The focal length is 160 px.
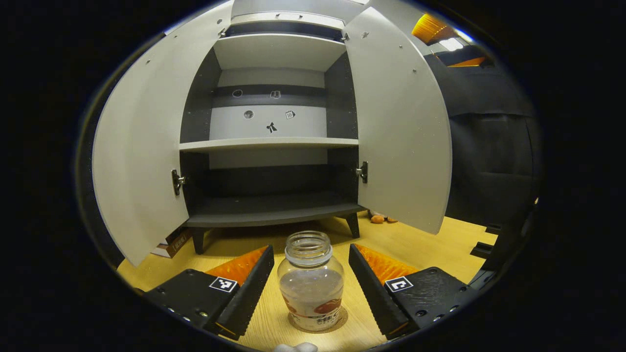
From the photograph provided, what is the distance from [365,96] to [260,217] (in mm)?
429

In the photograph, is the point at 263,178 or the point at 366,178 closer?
the point at 366,178

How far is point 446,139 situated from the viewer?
0.554 feet

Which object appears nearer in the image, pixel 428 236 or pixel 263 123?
pixel 428 236

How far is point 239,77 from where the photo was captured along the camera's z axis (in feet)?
1.505

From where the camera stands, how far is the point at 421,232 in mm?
419

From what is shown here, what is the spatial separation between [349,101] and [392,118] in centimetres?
20.0

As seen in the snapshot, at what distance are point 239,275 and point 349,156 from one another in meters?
0.422

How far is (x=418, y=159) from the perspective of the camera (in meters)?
0.231

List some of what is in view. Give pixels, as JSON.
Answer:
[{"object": "bottle", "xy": [311, 283]}, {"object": "coaster", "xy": [342, 320]}]

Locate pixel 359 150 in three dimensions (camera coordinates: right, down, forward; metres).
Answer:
(0.114, -0.085, 0.398)

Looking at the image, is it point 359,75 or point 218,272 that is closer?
point 218,272

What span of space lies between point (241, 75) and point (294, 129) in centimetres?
37.2

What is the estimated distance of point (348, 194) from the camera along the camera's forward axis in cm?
46.6

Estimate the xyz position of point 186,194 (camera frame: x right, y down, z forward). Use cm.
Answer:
(-31.1, 4.3, 28.0)

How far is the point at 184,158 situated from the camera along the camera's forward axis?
0.894 feet

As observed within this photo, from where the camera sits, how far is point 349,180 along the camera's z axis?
0.461m

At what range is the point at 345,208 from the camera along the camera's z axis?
15.72 inches
